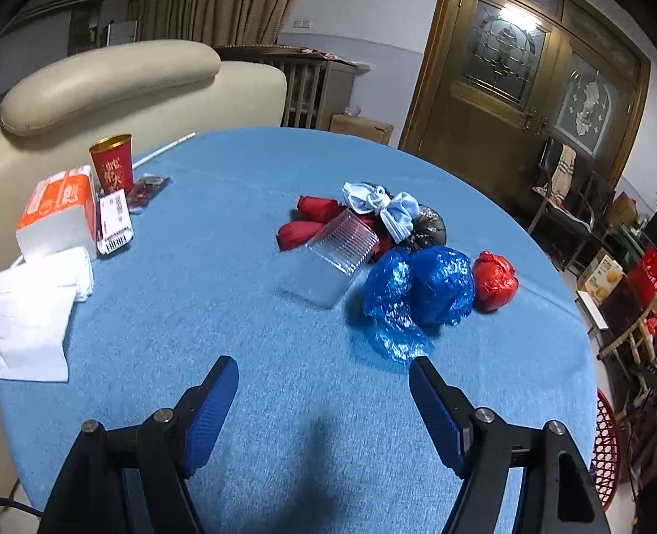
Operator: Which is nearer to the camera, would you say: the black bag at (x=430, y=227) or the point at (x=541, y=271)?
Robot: The black bag at (x=430, y=227).
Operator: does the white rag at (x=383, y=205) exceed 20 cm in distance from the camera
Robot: Yes.
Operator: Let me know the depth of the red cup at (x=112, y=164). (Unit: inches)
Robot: 10.6 in.
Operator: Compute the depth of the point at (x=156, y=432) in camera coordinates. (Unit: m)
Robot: 0.057 m.
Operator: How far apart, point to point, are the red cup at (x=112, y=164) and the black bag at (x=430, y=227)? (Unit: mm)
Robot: 421 mm.
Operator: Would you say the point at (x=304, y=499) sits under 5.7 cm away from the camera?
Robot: No.
